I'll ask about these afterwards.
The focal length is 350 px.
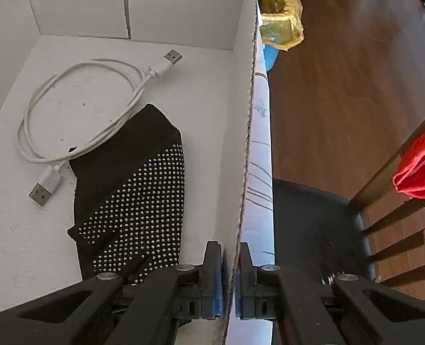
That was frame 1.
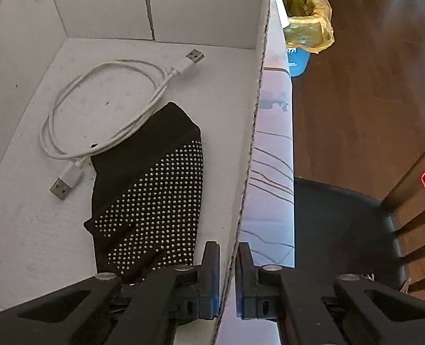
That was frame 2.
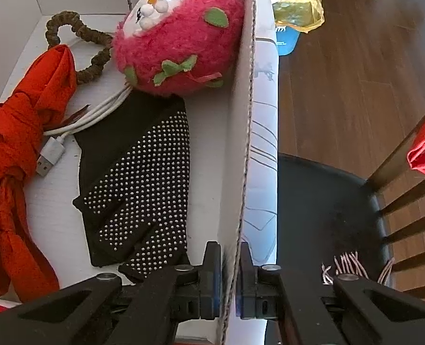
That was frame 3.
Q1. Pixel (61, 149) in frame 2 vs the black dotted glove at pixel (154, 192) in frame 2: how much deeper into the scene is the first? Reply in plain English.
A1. Roughly 3.5 cm farther from the camera.

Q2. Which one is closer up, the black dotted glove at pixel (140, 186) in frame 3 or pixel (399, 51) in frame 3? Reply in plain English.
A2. the black dotted glove at pixel (140, 186) in frame 3

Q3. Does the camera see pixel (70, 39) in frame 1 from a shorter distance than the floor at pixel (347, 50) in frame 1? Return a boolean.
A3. true

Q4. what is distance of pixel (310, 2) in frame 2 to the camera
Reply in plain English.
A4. Close to 108.4 cm.

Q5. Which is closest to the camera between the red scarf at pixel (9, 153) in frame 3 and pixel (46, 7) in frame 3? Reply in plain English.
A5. The red scarf at pixel (9, 153) in frame 3 is the nearer one.

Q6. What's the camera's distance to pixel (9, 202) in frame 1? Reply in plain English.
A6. That's 22.8 cm.

